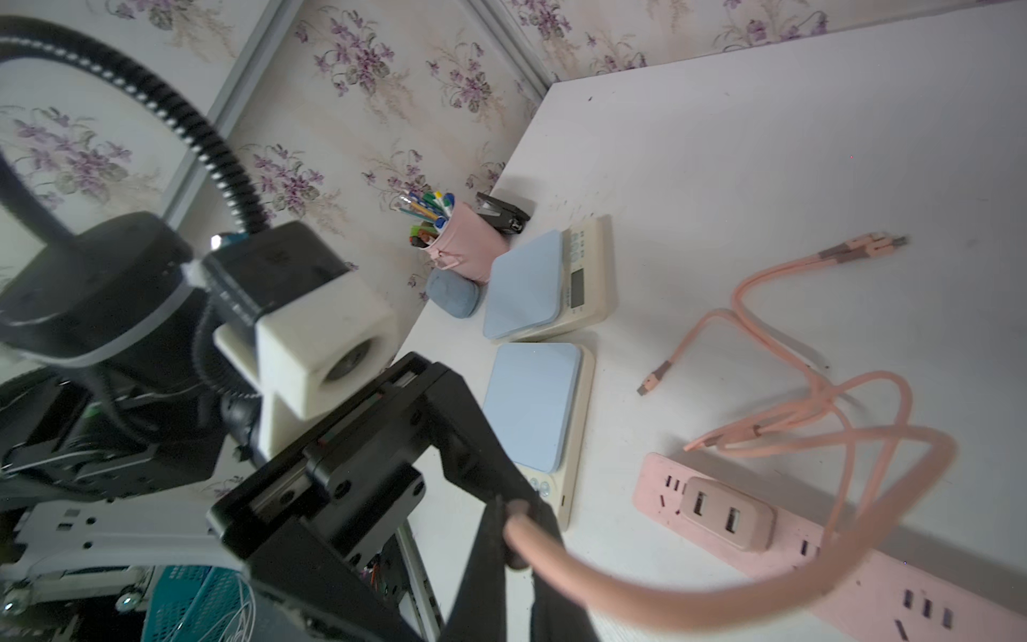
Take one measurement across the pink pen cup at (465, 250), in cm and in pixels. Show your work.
True size ≈ 8.7 cm
Endpoints: (452, 270), (486, 222)
Apparent size = √((486 - 452)² + (270 - 222)²) = 59 px
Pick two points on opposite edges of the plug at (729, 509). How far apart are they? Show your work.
True size ≈ 3.0 cm
Endpoints: (717, 535), (738, 491)
Apparent size = √((738 - 717)² + (535 - 491)²) = 49 px
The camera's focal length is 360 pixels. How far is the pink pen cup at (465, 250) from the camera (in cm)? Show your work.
Depth = focal length · true size / apparent size = 360 · 8.7 / 59 = 53.1 cm
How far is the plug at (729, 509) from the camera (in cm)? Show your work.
Depth = focal length · true size / apparent size = 360 · 3.0 / 49 = 22.0 cm
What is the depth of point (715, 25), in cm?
44.6
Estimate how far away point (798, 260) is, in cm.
29.6
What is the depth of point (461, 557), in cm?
41.9
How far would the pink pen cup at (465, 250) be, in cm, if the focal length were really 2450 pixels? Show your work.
Depth = focal length · true size / apparent size = 2450 · 8.7 / 59 = 361.3 cm
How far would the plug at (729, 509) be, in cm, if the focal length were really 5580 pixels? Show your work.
Depth = focal length · true size / apparent size = 5580 · 3.0 / 49 = 341.6 cm
